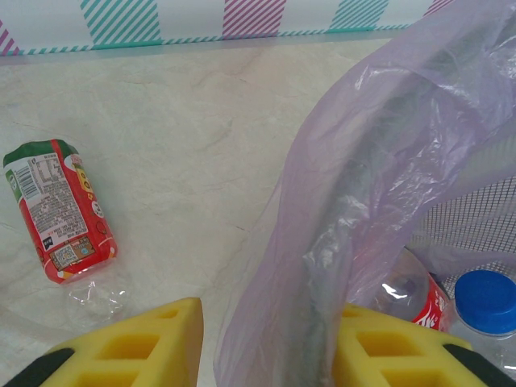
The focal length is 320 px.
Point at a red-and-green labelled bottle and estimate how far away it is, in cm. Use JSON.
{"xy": [60, 213], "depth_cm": 26.4}
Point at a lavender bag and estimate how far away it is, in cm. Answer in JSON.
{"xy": [363, 161], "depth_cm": 7.3}
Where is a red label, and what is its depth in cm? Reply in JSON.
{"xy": [431, 297], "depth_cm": 21.0}
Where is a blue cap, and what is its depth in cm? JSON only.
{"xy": [485, 301], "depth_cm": 17.1}
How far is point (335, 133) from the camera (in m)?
0.082
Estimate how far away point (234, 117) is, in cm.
40.3
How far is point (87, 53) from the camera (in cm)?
40.5
